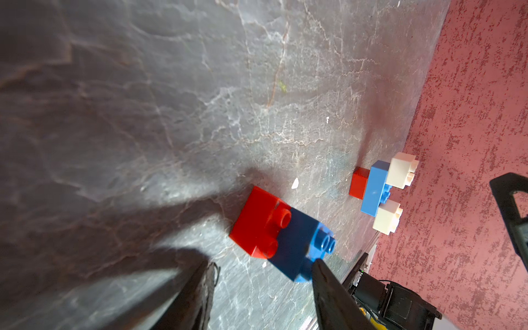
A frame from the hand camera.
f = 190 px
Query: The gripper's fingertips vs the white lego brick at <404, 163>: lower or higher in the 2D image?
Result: The gripper's fingertips are lower in the 2D image.
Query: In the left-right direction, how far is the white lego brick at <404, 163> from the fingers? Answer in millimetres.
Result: 162mm right, more or less.
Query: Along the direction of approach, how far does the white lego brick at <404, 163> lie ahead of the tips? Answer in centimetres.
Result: Approx. 12.7cm.
